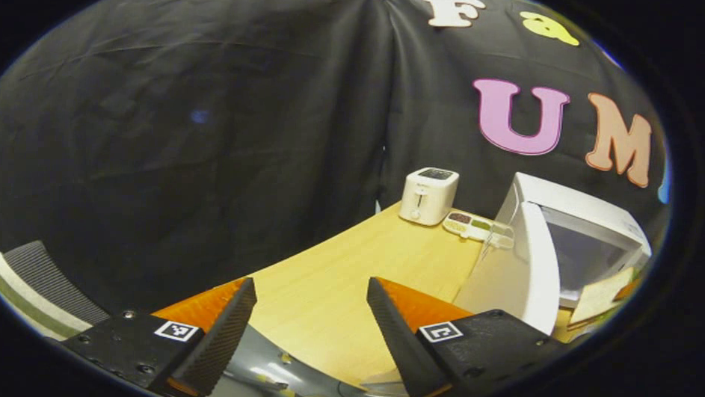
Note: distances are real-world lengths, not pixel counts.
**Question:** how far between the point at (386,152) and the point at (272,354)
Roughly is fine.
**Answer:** 31 in

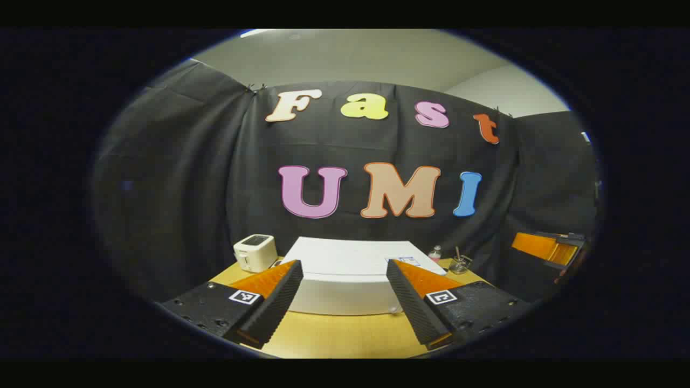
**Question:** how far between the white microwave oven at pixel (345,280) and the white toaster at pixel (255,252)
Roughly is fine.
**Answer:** 17 in

